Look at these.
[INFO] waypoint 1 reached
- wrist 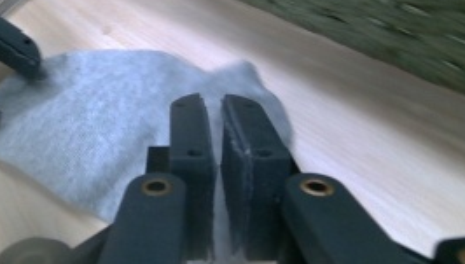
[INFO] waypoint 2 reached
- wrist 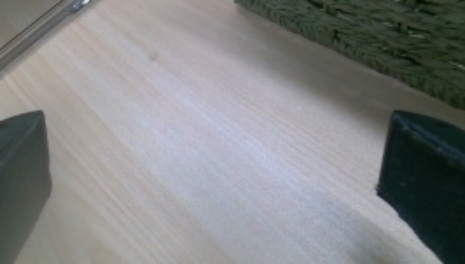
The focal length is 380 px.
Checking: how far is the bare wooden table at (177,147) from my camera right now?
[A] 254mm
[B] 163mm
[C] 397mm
B
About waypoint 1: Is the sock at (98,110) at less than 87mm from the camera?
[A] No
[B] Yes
A
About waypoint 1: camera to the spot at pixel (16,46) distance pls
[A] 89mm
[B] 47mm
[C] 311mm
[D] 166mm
D
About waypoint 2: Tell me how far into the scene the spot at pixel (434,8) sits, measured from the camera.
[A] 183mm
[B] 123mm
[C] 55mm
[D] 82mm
B
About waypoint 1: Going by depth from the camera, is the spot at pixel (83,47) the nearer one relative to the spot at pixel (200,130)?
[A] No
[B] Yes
A
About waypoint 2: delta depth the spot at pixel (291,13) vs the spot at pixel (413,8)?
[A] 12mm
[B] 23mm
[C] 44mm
C
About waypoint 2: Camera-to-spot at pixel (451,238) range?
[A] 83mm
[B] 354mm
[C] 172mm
A
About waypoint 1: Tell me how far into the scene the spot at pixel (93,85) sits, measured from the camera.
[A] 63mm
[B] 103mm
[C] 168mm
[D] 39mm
C
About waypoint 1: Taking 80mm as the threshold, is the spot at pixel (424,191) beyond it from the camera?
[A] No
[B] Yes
B
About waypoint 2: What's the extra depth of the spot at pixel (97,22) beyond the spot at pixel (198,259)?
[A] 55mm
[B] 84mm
B
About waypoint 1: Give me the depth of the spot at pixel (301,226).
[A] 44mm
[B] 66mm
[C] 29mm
B
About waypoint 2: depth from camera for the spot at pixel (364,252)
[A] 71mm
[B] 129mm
B
